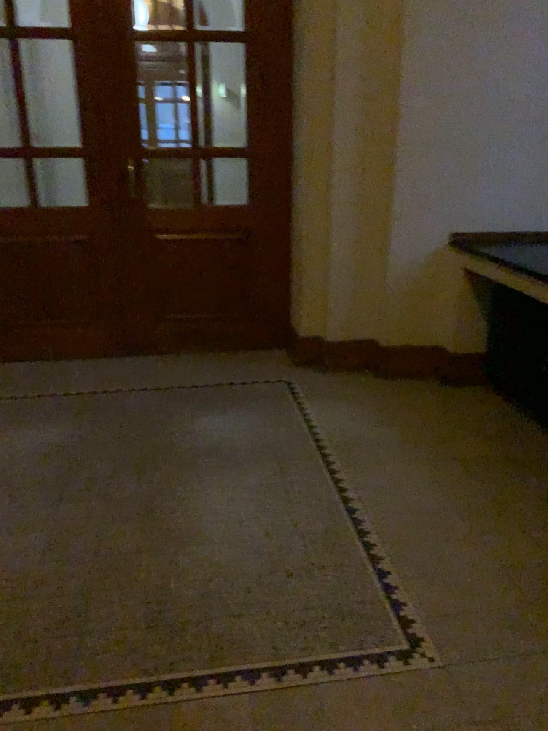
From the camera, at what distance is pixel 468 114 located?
357 centimetres

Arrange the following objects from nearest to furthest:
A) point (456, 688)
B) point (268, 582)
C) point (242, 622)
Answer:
point (456, 688), point (242, 622), point (268, 582)

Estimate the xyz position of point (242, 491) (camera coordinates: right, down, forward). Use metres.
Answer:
(-0.14, 0.61, 2.78)

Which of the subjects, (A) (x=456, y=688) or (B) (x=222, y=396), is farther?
(B) (x=222, y=396)

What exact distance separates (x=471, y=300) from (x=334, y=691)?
2.71 metres

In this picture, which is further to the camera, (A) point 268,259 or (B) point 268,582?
(A) point 268,259

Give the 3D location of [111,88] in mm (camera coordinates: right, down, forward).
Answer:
(-1034, -1721, 3908)

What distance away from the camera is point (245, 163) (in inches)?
166

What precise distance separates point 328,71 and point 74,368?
257 centimetres

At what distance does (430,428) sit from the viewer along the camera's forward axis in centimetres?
338

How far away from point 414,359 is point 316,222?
1.11m

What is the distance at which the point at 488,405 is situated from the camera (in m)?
3.65

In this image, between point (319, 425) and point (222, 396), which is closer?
point (319, 425)

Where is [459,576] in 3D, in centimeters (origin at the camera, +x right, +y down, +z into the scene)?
(68, 80, 223)

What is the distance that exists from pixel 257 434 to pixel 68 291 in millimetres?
1906

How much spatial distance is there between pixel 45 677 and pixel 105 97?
339 centimetres

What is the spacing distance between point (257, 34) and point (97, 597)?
3469 millimetres

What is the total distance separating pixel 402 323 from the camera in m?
4.03

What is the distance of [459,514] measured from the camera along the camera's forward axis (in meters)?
2.60

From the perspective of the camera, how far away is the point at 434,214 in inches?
149

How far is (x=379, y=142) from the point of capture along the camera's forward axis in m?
3.70

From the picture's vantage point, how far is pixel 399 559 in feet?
7.62

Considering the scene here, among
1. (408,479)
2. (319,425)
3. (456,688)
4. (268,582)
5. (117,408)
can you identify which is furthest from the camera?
(117,408)
